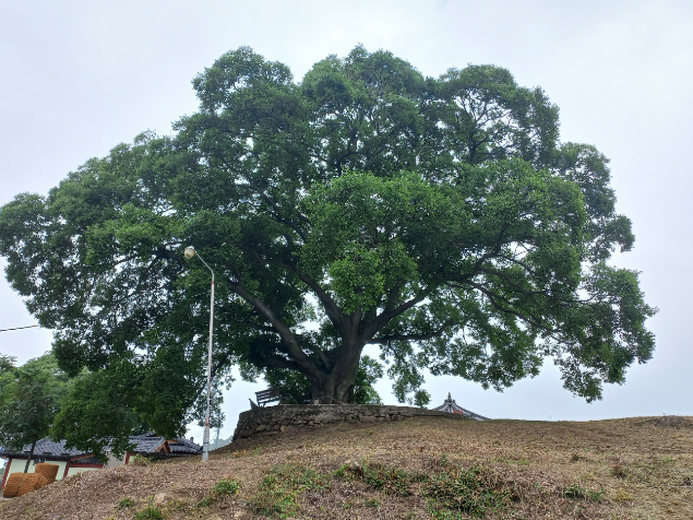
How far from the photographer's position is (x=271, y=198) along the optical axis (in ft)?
61.5

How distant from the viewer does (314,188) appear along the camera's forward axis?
54.6 feet

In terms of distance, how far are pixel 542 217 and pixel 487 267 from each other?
328cm

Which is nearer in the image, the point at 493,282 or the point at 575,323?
the point at 575,323

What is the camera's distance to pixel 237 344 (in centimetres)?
1884

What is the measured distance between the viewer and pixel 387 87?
63.0 feet

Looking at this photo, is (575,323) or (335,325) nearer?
(575,323)

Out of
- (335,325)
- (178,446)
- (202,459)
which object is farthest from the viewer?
(178,446)

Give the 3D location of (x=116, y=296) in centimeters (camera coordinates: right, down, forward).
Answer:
(-870, 138, 1961)

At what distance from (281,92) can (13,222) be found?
406 inches

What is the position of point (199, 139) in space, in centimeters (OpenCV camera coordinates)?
(-511, -419, 1802)

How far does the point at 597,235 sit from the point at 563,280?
510 cm

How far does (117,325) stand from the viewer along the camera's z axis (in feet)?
63.8

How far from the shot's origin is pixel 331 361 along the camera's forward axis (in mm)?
19885

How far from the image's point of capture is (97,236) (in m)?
16.2

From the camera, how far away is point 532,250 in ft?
53.9

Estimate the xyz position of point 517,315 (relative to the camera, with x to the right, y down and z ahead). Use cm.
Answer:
(596, 191, 1851)

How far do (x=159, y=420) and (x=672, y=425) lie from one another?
51.4 ft

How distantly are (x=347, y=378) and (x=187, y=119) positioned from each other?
1076cm

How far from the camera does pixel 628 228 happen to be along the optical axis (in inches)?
763

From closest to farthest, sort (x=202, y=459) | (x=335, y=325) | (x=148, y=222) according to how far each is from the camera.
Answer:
1. (x=202, y=459)
2. (x=148, y=222)
3. (x=335, y=325)

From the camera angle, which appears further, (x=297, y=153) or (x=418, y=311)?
(x=418, y=311)

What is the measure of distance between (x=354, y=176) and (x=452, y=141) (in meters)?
6.09
